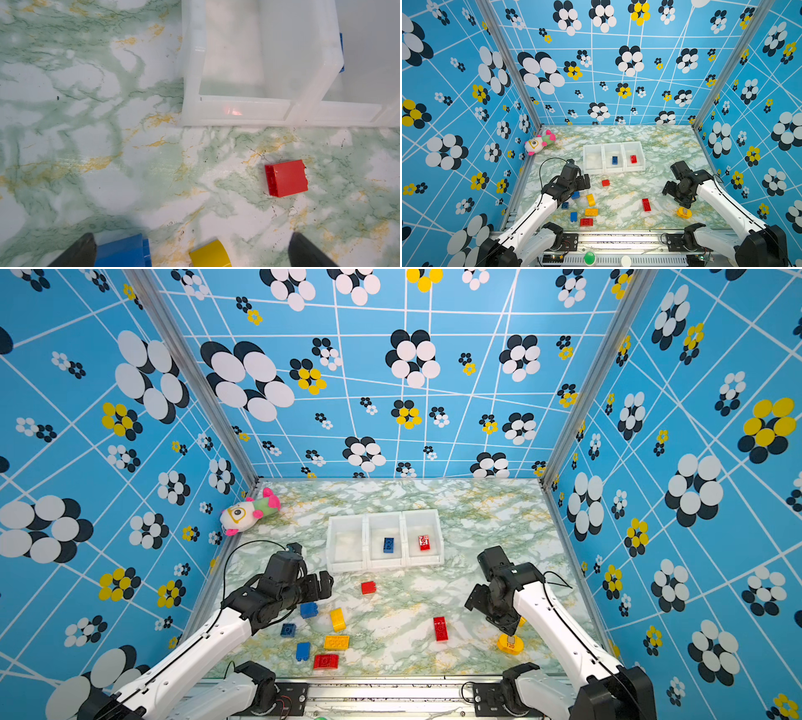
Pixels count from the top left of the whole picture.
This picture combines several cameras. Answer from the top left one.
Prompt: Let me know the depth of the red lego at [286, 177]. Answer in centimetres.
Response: Depth: 21.1 centimetres.

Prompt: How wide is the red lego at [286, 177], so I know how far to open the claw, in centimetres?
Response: Maybe 4.2 centimetres.

